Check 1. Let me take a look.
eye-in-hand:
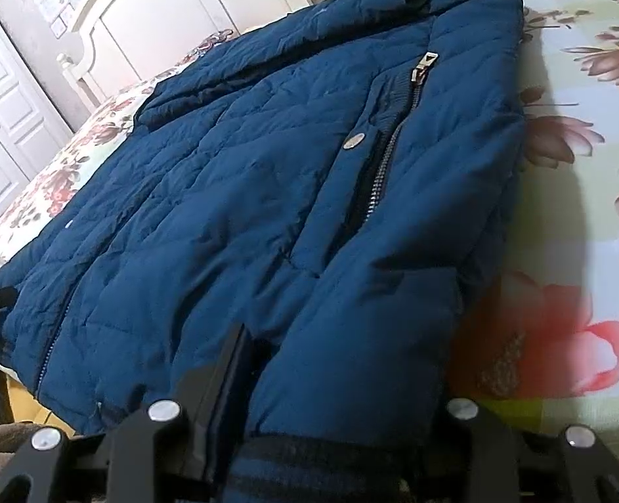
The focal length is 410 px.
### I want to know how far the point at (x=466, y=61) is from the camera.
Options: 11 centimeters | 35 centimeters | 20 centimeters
20 centimeters

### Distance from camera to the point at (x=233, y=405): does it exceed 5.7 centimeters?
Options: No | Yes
Yes

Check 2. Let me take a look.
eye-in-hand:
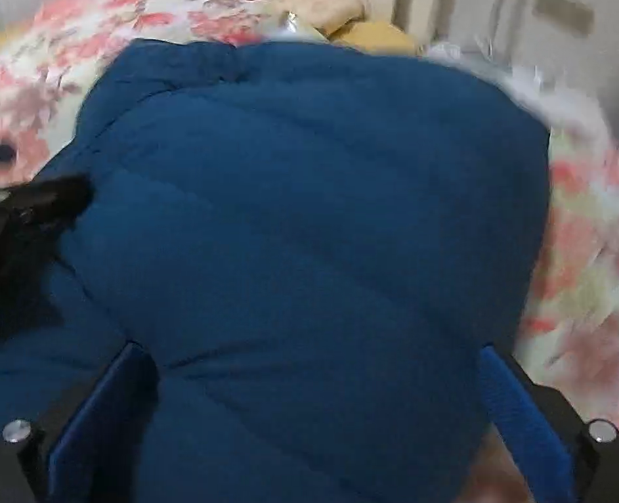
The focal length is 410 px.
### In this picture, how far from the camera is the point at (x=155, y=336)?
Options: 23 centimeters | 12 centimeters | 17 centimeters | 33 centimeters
12 centimeters

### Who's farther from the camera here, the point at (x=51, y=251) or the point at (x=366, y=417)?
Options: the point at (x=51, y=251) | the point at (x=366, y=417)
the point at (x=51, y=251)

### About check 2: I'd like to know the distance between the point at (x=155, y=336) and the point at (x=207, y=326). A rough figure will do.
2 centimeters

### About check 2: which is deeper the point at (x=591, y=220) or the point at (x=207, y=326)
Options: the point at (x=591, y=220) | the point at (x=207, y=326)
the point at (x=591, y=220)

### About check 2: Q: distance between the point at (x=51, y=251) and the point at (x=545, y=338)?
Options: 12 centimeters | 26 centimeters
26 centimeters

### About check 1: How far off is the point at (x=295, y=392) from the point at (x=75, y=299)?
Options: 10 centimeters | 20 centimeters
20 centimeters

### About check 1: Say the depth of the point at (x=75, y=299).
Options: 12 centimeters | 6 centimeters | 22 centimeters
22 centimeters

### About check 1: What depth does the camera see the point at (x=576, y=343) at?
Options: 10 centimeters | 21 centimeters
10 centimeters

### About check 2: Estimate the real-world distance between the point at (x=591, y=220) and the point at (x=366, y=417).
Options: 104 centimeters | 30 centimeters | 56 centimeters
30 centimeters

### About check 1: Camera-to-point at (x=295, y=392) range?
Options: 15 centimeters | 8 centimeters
8 centimeters

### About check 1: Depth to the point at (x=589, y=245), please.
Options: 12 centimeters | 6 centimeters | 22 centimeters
12 centimeters

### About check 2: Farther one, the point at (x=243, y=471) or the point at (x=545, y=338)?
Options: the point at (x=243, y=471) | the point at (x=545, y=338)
the point at (x=545, y=338)

